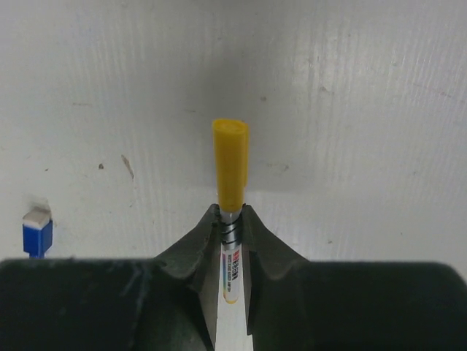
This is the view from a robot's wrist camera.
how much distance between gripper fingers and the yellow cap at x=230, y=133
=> 58 mm.
